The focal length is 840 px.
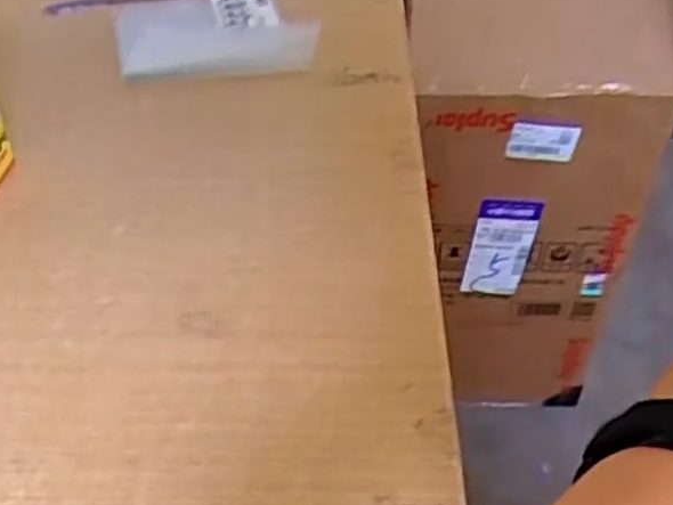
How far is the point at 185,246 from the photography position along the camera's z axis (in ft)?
1.77

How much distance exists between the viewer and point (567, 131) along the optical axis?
999 millimetres

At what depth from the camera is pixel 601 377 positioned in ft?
4.37

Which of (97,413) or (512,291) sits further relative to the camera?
(512,291)

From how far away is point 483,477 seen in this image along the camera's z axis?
49.90 inches

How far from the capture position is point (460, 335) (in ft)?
4.02

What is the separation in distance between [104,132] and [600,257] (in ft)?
2.33

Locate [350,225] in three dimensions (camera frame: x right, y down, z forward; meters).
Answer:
(0.008, -0.017, 0.551)

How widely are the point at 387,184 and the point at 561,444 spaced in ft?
2.76

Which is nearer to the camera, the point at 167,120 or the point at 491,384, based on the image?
the point at 167,120

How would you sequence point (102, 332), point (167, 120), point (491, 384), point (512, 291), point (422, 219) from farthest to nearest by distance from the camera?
point (491, 384) > point (512, 291) > point (167, 120) > point (422, 219) > point (102, 332)

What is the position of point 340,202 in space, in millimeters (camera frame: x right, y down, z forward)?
(2, -33, 567)

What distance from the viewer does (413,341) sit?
18.88 inches

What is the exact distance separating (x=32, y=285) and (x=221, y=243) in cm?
12.2

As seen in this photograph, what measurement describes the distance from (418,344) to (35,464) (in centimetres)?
21.6

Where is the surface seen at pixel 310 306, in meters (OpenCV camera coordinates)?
(-0.016, 0.032, 0.497)

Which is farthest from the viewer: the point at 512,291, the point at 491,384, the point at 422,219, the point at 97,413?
the point at 491,384

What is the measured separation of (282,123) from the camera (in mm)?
621

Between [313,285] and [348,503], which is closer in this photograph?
[348,503]

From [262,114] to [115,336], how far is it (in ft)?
0.74

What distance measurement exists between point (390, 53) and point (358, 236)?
0.22 m

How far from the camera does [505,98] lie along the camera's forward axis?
3.189 feet

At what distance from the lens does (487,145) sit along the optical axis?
1.01 metres
